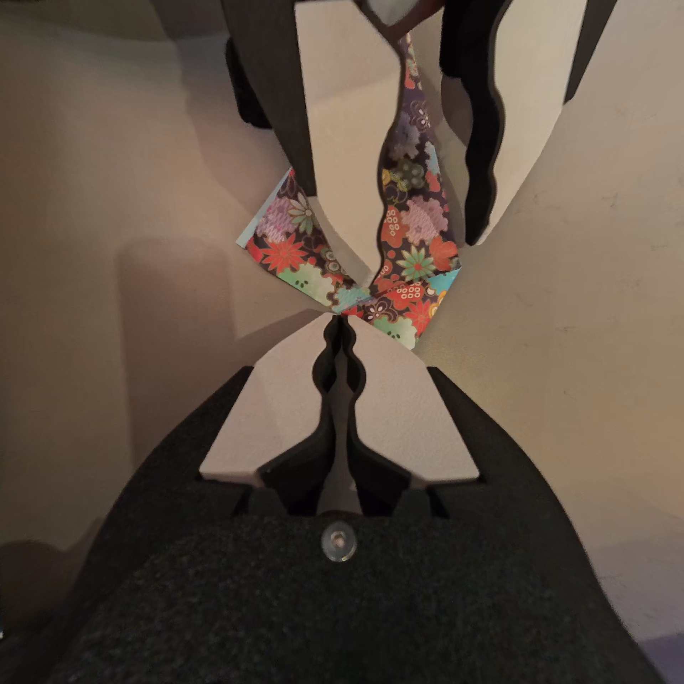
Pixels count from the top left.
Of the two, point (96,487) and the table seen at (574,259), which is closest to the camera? point (96,487)
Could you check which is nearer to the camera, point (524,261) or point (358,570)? point (358,570)
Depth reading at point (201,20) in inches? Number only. 5.6
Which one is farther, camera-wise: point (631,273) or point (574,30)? point (631,273)
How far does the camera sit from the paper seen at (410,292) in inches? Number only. 5.7
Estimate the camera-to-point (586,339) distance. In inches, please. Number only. 6.2
